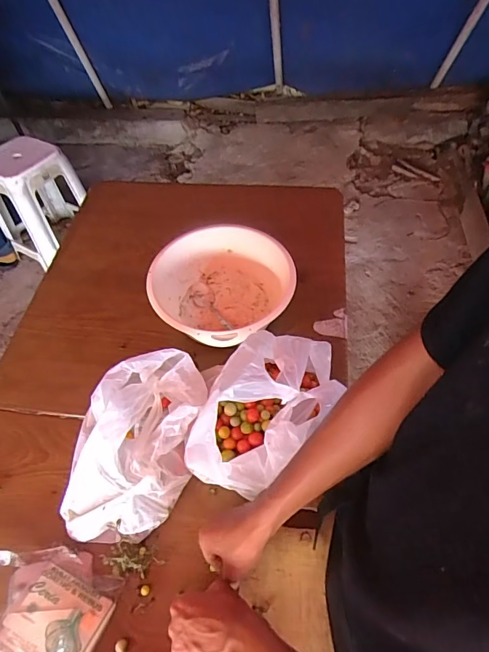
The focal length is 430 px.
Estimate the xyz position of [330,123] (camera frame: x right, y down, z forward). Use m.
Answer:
(0.500, -1.174, 2.465)

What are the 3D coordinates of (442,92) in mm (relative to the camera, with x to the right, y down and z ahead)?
(1114, -1316, 2399)

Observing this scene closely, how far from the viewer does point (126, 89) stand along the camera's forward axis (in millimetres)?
2444

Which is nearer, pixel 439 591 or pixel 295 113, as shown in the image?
pixel 439 591

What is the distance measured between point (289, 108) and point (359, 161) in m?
0.532

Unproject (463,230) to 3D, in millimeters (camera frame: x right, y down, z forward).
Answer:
(1032, -450, 2002)

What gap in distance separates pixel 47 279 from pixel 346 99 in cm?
224.6

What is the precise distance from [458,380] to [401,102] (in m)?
2.646

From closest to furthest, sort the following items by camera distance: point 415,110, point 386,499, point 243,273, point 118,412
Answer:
point 386,499, point 118,412, point 243,273, point 415,110

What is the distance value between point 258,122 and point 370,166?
2.354 ft

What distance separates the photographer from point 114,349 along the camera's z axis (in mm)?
764

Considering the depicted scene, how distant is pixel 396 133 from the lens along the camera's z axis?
2.471m

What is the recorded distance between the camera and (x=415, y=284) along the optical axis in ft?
6.052

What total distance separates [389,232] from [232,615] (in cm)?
193.9

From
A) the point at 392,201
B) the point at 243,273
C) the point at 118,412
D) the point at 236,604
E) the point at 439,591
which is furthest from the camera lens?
the point at 392,201

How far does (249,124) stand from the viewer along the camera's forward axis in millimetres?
2539

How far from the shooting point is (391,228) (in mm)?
2071

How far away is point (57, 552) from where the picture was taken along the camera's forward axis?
1.866ft

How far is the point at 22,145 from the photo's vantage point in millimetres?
1694

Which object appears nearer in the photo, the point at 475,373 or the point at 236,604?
the point at 475,373

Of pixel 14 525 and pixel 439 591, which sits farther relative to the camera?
pixel 14 525

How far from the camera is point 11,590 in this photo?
21.63 inches

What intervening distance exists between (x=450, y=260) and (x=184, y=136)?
5.563 ft
